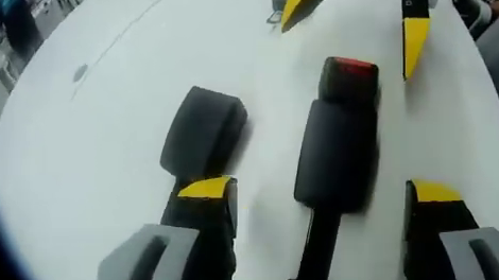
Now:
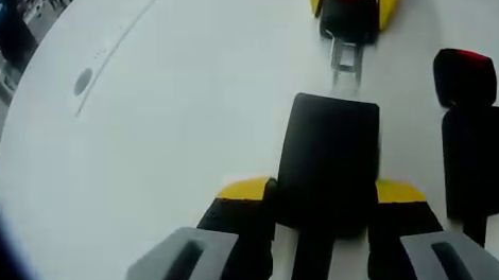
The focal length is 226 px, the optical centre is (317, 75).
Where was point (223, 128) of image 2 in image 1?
[162, 104]
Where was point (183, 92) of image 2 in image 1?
[145, 80]
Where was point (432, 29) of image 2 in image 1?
[347, 40]
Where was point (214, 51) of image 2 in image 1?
[171, 54]
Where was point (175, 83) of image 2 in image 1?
[142, 74]
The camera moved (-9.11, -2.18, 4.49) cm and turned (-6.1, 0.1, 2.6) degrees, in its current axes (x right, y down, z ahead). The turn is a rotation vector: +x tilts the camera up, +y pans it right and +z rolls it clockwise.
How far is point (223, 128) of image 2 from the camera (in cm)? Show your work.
Same point in image 1: (162, 104)
Lens distortion: too large to triangulate
Estimated depth: about 14.7 cm
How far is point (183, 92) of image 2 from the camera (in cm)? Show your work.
Same point in image 1: (145, 80)
Lens distortion: too large to triangulate
Estimated depth: about 16.5 cm
